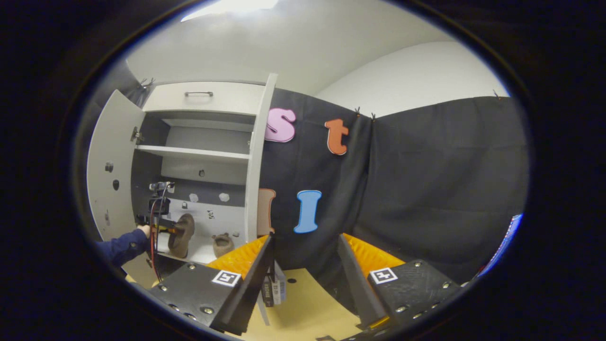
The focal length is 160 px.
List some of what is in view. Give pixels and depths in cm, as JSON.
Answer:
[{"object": "shoe cabinet", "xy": [203, 126], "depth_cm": 55.3}, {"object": "drawer handle", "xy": [199, 94], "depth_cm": 36.3}]

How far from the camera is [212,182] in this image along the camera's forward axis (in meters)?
0.63

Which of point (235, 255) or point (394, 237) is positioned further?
point (394, 237)

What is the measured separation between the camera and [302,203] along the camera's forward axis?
0.82 m

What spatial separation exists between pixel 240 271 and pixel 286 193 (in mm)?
713

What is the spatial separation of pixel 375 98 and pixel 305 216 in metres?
1.61

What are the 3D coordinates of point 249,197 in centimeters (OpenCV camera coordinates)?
(-7.6, 3.8, 20.3)

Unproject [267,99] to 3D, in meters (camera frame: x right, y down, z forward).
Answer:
(-0.059, -0.139, 0.218)

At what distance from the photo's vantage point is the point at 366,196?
3.024 ft

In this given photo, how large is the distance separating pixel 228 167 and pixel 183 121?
33.5 cm

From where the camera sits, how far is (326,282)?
34.75 inches

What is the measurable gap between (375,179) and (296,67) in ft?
7.68

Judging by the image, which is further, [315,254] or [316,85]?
[316,85]

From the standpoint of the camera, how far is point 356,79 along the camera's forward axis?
5.907ft

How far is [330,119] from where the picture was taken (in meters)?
0.96

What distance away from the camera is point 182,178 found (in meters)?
0.57

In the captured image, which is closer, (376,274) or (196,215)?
(376,274)

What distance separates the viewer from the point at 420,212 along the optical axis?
61.3 cm
